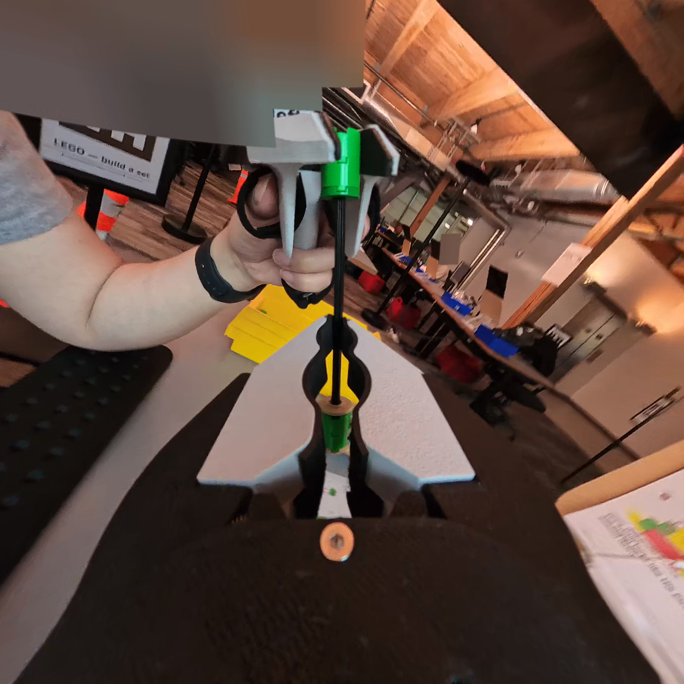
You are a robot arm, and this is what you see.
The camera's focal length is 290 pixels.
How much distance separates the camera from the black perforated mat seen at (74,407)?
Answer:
About 281 millimeters from the camera.
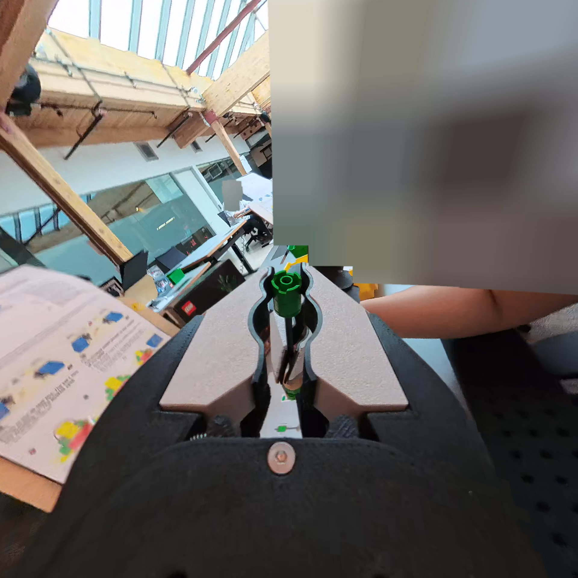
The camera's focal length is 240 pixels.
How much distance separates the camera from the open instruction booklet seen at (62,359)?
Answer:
About 425 millimeters from the camera.
